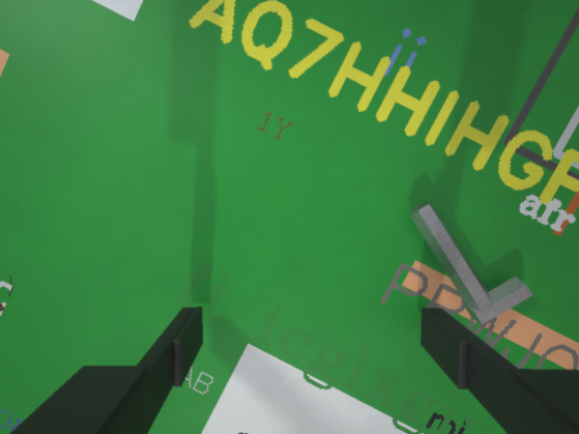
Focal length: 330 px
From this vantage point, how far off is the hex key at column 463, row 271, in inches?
4.7 inches
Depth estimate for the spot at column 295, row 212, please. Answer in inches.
4.9 inches
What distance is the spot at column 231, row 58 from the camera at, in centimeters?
11.8 centimeters
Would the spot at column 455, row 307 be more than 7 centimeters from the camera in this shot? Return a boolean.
True
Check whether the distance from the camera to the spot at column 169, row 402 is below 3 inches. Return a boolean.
False
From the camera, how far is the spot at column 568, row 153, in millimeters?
122 millimeters
